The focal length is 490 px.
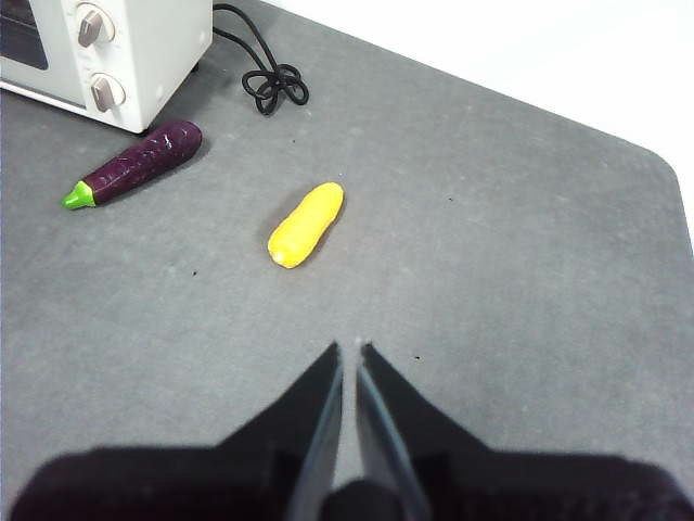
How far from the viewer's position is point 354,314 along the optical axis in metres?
0.52

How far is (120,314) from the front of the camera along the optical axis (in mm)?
456

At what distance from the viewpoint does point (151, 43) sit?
494mm

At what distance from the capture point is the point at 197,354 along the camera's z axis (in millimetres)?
454

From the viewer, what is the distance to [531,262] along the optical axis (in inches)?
24.63

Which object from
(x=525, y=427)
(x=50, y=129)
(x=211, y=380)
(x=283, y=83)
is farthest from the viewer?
(x=283, y=83)

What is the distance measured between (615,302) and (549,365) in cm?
15.1

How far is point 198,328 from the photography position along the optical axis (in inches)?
18.44

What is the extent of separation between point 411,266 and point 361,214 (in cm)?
9.1

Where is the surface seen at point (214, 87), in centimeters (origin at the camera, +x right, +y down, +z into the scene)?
(-19.1, -23.1, 66.2)

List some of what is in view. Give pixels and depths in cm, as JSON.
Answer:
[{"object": "purple eggplant", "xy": [136, 163], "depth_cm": 52.0}, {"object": "yellow lemon-like fruit", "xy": [306, 224], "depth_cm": 52.1}]

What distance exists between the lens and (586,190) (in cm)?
73.5

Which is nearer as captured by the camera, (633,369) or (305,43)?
(633,369)

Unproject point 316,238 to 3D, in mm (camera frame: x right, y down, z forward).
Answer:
(-43, -22, 529)

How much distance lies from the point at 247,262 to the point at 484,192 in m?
0.34

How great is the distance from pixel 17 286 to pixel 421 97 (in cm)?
58.9

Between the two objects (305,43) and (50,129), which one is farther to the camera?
(305,43)

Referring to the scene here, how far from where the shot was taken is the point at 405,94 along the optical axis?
75.9 cm
